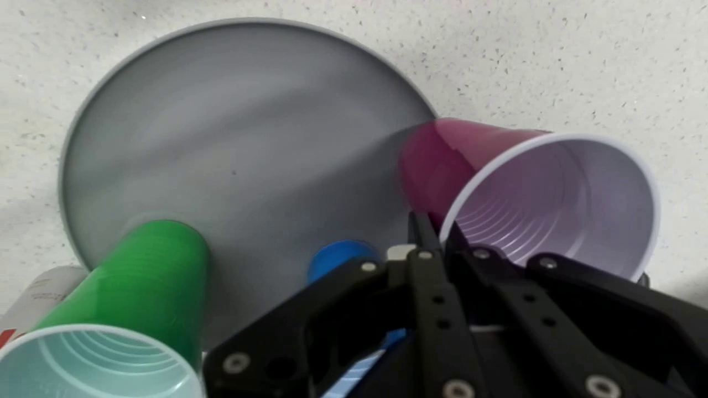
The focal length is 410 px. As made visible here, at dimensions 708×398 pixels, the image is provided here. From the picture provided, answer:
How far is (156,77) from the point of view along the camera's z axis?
23.6 centimetres

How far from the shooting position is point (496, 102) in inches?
10.84

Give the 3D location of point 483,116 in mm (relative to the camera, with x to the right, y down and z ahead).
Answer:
(87, -57, 279)

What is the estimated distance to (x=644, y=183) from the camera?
16.7cm

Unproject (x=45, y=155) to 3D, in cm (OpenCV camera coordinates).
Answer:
(-19.2, -2.7, 25.1)

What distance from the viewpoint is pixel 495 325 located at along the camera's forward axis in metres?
0.103

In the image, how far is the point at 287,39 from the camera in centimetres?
23.7

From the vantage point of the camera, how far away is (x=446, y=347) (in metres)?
0.082

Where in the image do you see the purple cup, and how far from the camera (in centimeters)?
(525, 190), 22.5 centimeters

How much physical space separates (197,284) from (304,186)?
0.304 feet

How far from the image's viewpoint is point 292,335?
0.308 ft

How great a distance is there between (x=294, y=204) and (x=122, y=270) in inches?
4.40

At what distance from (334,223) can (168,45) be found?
0.154 meters

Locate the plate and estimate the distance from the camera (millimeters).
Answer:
(238, 138), 260 millimeters

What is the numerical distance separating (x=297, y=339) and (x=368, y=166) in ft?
0.646

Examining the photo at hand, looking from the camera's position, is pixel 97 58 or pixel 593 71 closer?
pixel 97 58

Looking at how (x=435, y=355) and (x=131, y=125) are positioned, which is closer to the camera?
(x=435, y=355)

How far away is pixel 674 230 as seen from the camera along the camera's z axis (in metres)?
0.347

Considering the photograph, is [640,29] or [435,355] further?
[640,29]
